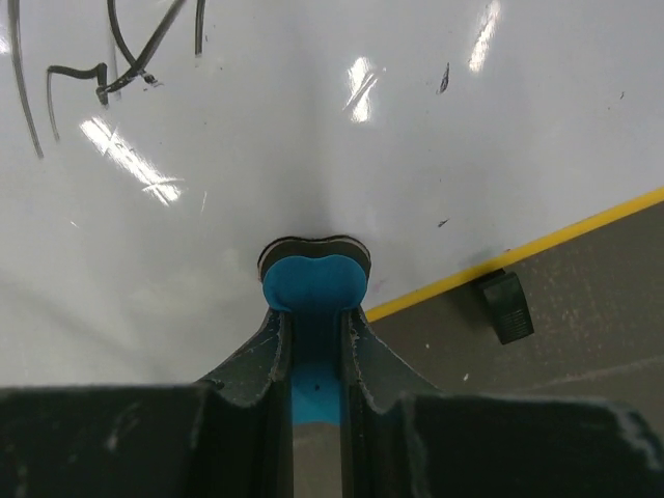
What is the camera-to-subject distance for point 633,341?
6.51 inches

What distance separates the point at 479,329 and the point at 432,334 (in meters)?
0.02

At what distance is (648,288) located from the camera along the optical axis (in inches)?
6.51

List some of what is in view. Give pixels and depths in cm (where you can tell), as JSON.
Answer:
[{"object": "eraser", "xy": [311, 282], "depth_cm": 12.2}, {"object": "scribbles", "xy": [132, 72]}]

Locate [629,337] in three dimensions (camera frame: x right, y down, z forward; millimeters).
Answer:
(123, 35, 166)

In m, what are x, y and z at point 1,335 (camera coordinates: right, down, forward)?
(-0.110, 0.028, 0.134)

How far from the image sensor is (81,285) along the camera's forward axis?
0.14 m

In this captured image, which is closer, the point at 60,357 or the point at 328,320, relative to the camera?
the point at 328,320

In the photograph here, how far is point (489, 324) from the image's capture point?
0.573 feet

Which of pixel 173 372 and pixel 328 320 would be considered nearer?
pixel 328 320

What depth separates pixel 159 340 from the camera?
0.15 metres

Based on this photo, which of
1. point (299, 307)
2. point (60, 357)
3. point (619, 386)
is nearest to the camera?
point (299, 307)

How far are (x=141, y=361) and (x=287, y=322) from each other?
72mm

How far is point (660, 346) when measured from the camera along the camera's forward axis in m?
0.16

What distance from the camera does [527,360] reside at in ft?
0.56

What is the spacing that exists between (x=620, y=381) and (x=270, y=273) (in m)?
0.15

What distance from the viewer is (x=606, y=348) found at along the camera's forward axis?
0.17 meters

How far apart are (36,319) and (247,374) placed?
0.317ft
